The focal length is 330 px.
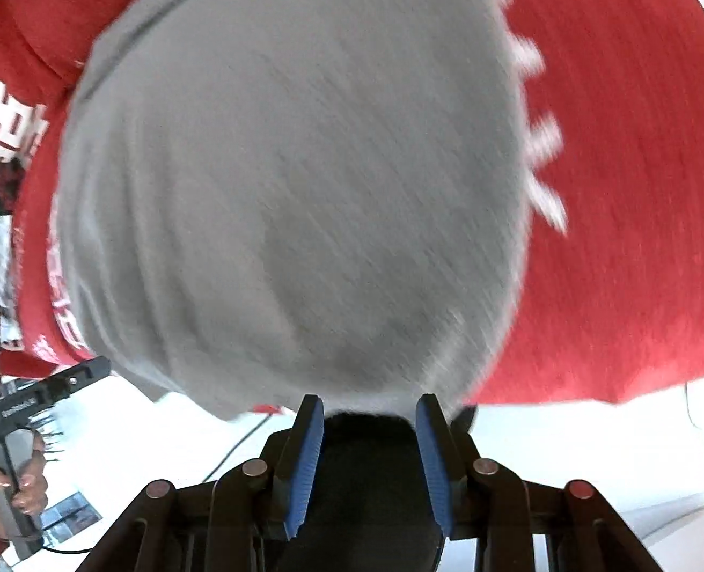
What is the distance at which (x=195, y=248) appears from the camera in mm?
147

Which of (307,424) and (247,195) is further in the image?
(247,195)

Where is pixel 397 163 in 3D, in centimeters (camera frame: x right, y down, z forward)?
(1.5, -4.2, 10.7)

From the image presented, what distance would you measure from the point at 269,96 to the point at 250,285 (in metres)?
0.08

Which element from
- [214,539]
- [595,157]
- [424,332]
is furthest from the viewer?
[424,332]

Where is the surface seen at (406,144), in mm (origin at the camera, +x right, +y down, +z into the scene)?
(18, -48, 103)

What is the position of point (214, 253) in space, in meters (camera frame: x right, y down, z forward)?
(-0.064, -0.016, 0.144)

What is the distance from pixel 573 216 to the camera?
9.7cm

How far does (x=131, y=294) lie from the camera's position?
0.570ft

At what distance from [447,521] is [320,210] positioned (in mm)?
108

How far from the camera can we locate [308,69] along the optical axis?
0.337 ft

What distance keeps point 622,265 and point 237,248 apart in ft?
0.52

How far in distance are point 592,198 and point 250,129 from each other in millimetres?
132

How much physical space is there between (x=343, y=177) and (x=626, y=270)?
113mm

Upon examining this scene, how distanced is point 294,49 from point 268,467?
140mm

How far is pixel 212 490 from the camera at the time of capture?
0.07m

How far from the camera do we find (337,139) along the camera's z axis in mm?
110

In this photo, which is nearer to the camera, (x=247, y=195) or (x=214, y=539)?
(x=214, y=539)

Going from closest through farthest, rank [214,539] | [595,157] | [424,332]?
[214,539] → [595,157] → [424,332]

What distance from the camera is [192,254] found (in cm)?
14.9

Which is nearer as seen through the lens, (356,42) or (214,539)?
(214,539)

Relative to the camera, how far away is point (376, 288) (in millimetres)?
126

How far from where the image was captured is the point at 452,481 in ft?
0.22
